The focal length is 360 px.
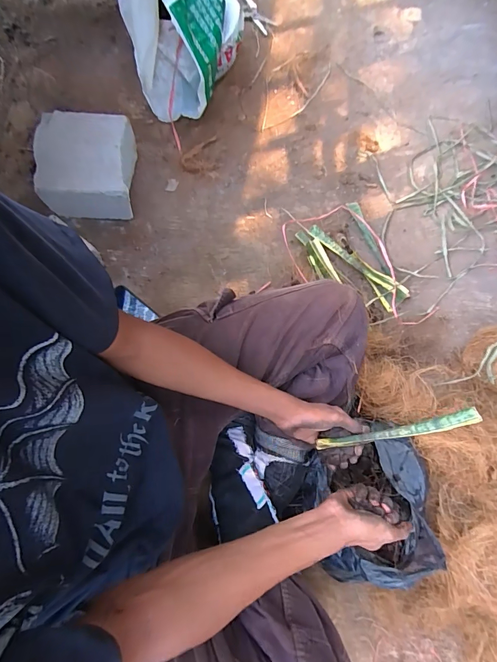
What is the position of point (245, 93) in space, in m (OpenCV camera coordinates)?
(-0.007, -0.610, 0.929)

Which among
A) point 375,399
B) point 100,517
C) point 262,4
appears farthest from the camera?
point 262,4

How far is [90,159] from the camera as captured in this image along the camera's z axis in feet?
2.440

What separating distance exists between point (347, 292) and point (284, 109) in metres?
0.610

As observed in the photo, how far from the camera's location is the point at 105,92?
909 millimetres

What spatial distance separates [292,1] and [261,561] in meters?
1.327

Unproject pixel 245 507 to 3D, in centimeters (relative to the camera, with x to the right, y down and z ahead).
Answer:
(-0.4, 27.0, 55.4)

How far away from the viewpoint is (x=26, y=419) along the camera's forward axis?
0.953 feet

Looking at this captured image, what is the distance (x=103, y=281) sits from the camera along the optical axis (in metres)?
0.381

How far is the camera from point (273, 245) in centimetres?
81.7

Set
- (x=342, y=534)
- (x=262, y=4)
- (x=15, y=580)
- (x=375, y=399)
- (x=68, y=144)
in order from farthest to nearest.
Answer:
1. (x=262, y=4)
2. (x=68, y=144)
3. (x=375, y=399)
4. (x=342, y=534)
5. (x=15, y=580)

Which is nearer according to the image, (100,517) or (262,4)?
(100,517)

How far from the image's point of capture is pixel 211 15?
2.416 ft

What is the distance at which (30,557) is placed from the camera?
300mm

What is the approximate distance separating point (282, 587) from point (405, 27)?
1323mm

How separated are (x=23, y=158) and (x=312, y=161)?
0.685 meters

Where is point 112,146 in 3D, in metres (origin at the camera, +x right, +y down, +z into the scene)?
(-0.283, -0.383, 0.753)

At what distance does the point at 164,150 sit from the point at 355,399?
722 millimetres

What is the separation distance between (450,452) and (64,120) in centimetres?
99.9

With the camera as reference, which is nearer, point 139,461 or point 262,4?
point 139,461

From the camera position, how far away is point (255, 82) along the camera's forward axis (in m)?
0.931

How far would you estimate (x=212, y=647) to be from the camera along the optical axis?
0.421 metres

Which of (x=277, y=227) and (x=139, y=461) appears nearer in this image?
(x=139, y=461)
